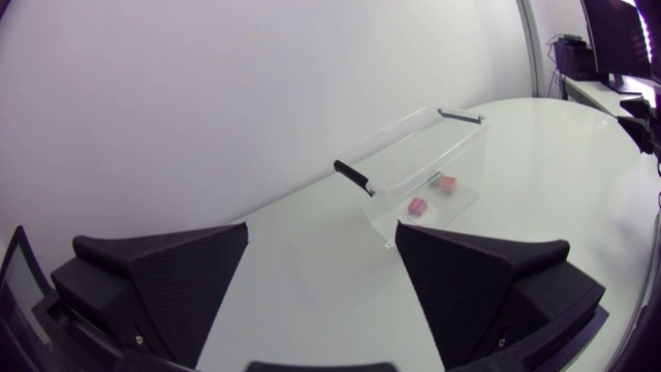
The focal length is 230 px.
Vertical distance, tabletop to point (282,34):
45.8 cm
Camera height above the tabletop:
35.4 cm
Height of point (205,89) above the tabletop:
40.9 cm
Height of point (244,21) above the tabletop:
53.9 cm
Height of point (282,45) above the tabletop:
42.9 cm
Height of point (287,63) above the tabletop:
37.4 cm
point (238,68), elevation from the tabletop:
41.8 cm
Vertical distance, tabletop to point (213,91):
39.2 cm
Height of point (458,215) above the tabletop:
0.0 cm
